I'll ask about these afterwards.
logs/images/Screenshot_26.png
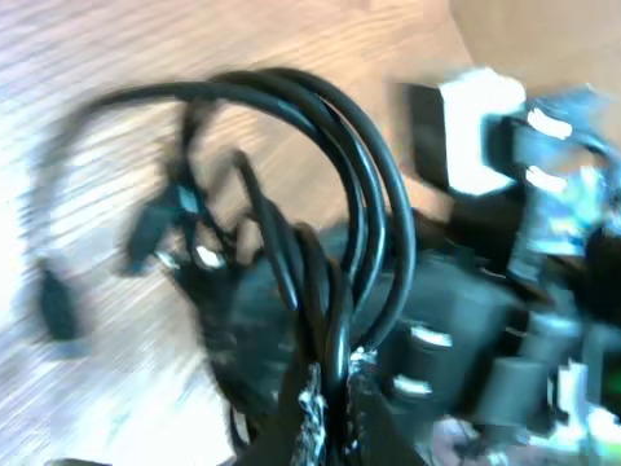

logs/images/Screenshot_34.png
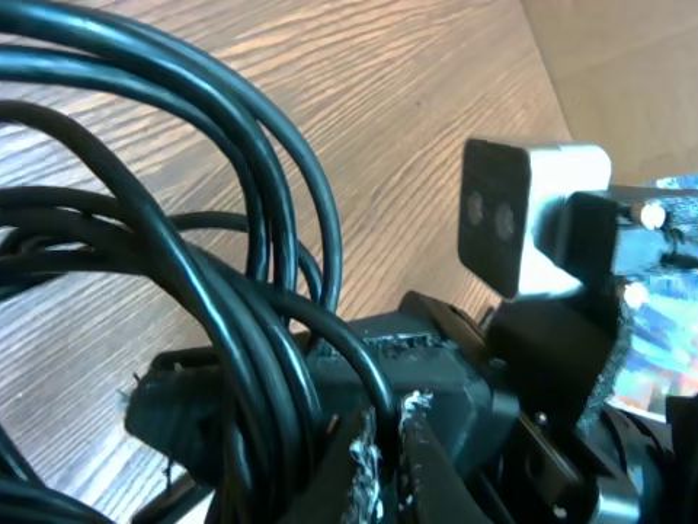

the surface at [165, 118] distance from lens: 327 millimetres.
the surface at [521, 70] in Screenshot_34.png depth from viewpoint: 676 millimetres.
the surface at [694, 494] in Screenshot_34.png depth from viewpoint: 138 millimetres.
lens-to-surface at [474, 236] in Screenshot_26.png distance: 164 millimetres.
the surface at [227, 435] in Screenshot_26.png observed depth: 338 millimetres.
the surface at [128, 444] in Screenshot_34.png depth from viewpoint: 292 millimetres.
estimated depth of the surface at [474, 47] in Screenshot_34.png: 598 millimetres.
